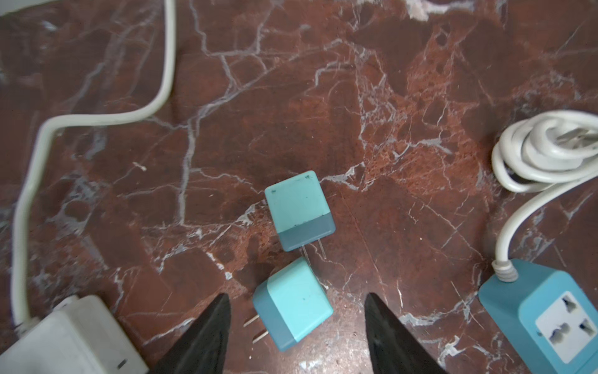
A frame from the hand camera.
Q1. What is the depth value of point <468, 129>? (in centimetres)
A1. 18.7

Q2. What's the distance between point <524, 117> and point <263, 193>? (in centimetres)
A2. 24.2

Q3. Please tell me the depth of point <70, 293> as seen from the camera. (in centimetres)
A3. 16.7

